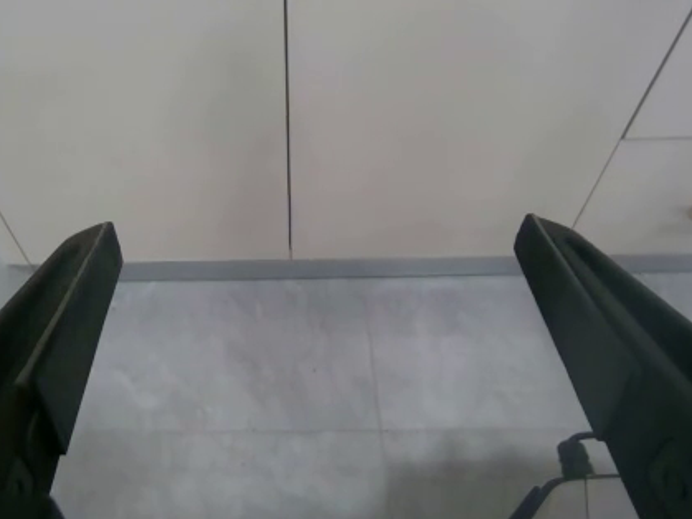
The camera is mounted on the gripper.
Looking at this photo, what's the depth of the point at (x=362, y=250)? Round it. approximately 34 in
Compute the depth of the point at (x=677, y=285) in camera coordinates. Round it. approximately 40 in
Quick one: depth of the point at (x=331, y=271)? Round it. approximately 39 in
Give me the range from the camera to the point at (x=438, y=356). Round it. approximately 36 in
camera to the point at (x=184, y=109) distance pls
Round it. approximately 25 in
From where this photo was taken, how far away is the point at (x=459, y=159)? Round it. approximately 29 in
